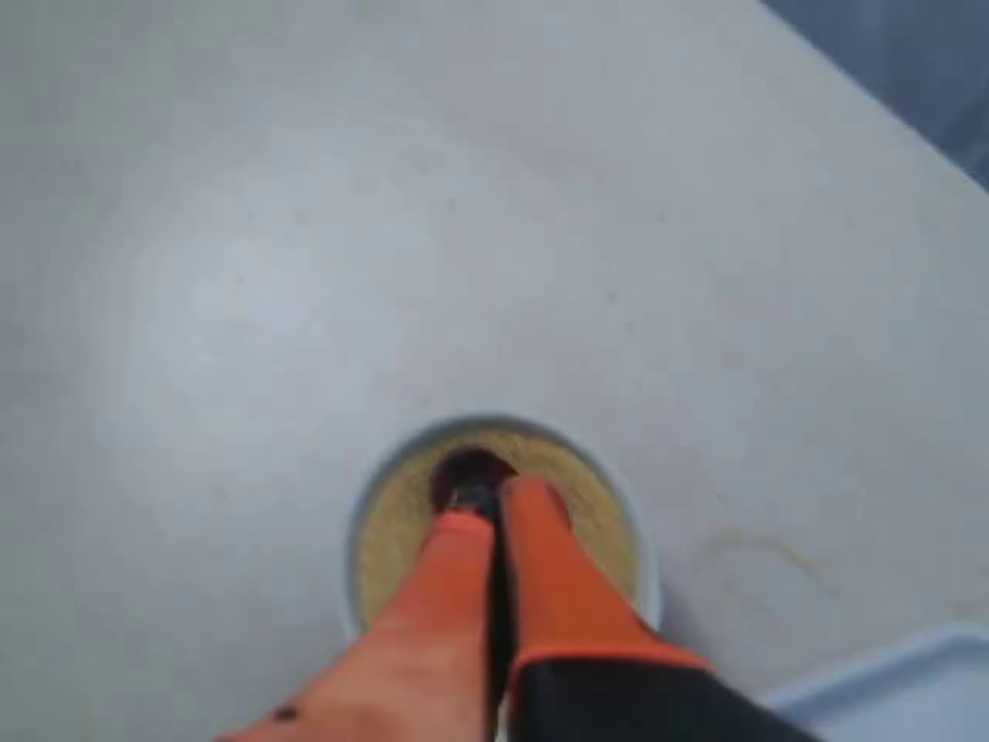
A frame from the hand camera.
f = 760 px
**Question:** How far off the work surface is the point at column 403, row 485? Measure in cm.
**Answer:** The point at column 403, row 485 is 4.9 cm above the work surface.

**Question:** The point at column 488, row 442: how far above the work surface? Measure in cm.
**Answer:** Measured up from the work surface, the point at column 488, row 442 is at 4.9 cm.

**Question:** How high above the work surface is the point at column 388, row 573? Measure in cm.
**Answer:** The point at column 388, row 573 is 4.9 cm above the work surface.

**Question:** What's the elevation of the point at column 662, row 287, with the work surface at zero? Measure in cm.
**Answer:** The point at column 662, row 287 is 0.0 cm above the work surface.

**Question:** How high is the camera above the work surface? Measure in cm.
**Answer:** The lens's height over the work surface is 36.1 cm.

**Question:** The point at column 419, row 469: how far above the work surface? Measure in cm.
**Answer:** Measured up from the work surface, the point at column 419, row 469 is at 4.9 cm.

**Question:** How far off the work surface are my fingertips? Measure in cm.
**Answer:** The tool tip's height over the work surface is 23.8 cm.

